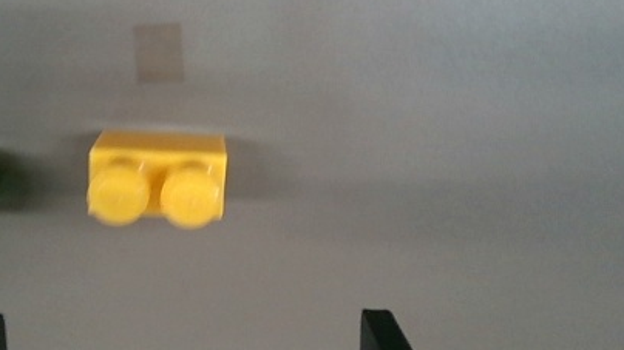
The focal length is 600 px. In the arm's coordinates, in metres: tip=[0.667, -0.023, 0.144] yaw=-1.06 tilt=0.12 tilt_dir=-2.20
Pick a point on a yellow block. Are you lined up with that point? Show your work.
Yellow block: at (158, 179)
Spot straight below the gripper: (189, 197)
Error right in the picture ~ -0.015 m
Error up in the picture ~ 0.002 m
Picture right, in the arm's axes = (cos(yaw), sin(yaw)) = (cos(-1.06), sin(-1.06)) = (0.489, -0.872)
Picture up, in the arm's axes = (-sin(yaw), cos(yaw)) = (0.872, 0.489)
Move = error right * picture right + error up * picture up = -0.015 * (0.489, -0.872) + 0.002 * (0.872, 0.489) = (-0.006, 0.014) m
Target = tip + move = (0.667, -0.023) + (-0.006, 0.014) = (0.661, -0.009) m
Distance to move = sqrt((-0.006)**2 + 0.014**2) = 0.015 m
Lined up (within 0.02 m)? 0.015 < 0.02, so yes
